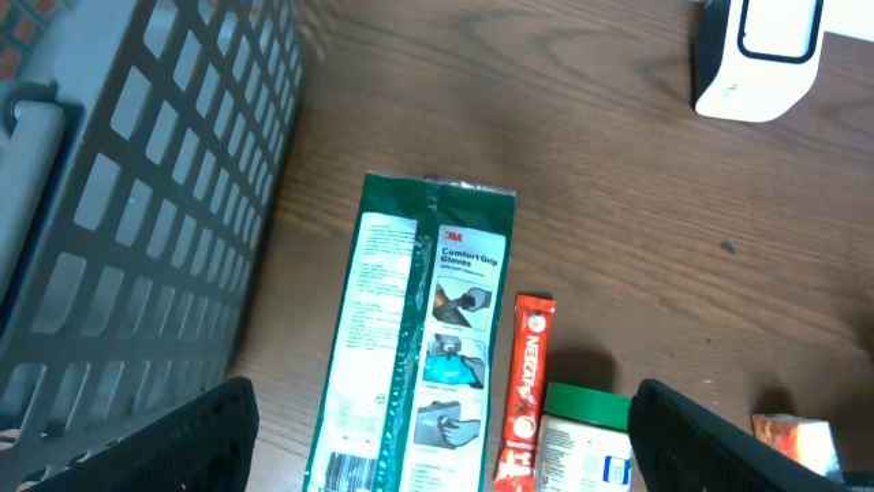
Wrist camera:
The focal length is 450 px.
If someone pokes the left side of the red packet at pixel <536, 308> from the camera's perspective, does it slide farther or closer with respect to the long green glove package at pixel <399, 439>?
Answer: Farther
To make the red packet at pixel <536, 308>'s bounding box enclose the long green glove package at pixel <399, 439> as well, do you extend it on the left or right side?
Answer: Left
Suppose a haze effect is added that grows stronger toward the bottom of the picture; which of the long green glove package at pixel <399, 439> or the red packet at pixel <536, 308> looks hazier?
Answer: The long green glove package
